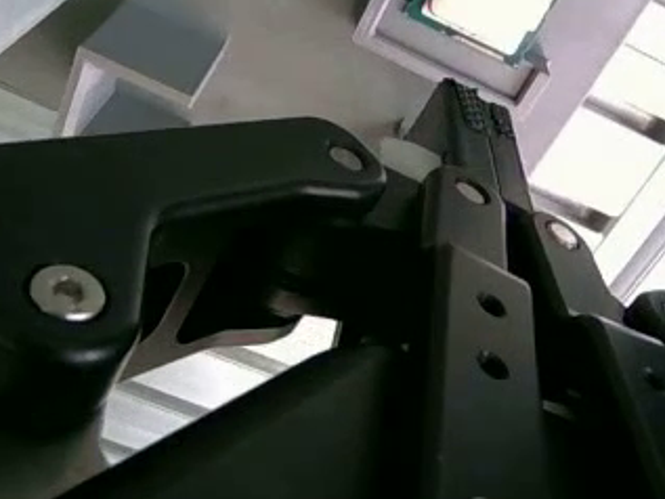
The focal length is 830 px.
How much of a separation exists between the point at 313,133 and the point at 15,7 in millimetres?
89

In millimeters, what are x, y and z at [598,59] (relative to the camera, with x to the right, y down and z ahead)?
(82, -59, 247)

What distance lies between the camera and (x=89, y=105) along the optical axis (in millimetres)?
246

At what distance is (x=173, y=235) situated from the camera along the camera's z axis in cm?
9.3

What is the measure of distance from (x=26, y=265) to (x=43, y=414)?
13mm

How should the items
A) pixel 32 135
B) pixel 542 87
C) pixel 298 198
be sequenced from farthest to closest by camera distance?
pixel 32 135 > pixel 542 87 > pixel 298 198

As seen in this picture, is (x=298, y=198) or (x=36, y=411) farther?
(x=298, y=198)

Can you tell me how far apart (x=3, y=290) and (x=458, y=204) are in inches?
2.51

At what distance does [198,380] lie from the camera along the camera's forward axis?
1.163 ft

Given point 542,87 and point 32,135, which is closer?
point 542,87

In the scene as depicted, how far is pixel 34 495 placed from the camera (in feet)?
0.23

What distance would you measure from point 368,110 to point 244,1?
51 mm

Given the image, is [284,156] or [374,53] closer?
[284,156]

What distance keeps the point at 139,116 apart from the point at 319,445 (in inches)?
8.28

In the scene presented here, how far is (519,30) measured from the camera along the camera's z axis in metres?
0.23

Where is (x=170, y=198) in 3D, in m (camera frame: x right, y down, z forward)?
(-0.018, -0.006, 0.092)

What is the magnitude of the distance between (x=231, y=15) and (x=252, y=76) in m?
0.02

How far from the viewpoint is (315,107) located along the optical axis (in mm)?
268

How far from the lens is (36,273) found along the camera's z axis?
76 millimetres

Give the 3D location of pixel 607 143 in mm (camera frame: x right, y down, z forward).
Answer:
(92, -35, 270)

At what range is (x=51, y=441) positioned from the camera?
0.249 feet

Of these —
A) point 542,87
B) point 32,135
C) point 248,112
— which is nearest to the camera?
point 542,87

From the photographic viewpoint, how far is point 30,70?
27.5 centimetres
